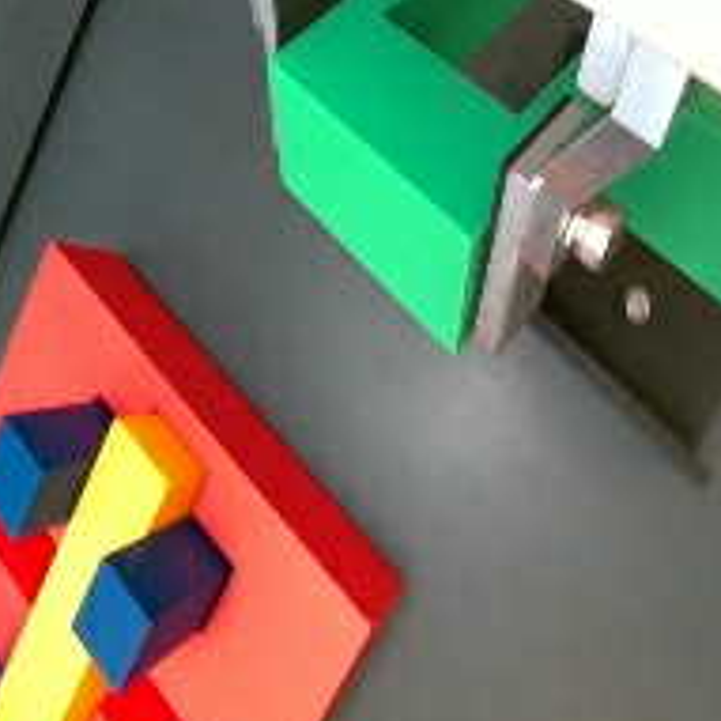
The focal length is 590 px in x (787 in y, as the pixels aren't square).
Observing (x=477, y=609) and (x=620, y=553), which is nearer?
(x=620, y=553)

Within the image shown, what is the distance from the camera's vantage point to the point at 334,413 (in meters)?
0.323

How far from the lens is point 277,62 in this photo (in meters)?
0.147

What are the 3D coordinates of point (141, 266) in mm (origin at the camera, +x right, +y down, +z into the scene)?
(-136, -44, 365)

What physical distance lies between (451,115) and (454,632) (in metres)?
0.223

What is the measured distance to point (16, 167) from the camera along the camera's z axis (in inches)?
15.20

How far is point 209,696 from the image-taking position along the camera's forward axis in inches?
11.45

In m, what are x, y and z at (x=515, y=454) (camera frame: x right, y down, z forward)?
(0.076, 0.035, 0.292)

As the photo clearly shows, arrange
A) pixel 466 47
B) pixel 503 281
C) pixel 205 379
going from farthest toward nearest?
1. pixel 205 379
2. pixel 466 47
3. pixel 503 281

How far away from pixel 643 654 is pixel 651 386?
93 millimetres

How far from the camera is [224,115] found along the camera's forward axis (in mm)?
343

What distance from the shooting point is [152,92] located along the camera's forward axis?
36.0cm

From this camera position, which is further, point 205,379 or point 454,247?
point 205,379

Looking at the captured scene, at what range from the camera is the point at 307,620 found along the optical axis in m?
0.272

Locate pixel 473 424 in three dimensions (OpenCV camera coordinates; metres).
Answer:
(0.057, 0.024, 0.298)

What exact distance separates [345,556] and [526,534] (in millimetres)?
89

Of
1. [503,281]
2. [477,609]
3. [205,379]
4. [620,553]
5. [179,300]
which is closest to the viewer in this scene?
[503,281]

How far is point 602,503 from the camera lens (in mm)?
279

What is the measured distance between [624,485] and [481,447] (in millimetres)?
67

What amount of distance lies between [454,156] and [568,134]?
0.027 metres

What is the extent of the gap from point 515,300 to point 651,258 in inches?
6.55

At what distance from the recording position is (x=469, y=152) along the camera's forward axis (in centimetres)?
13.3

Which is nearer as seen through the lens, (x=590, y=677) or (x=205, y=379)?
(x=590, y=677)
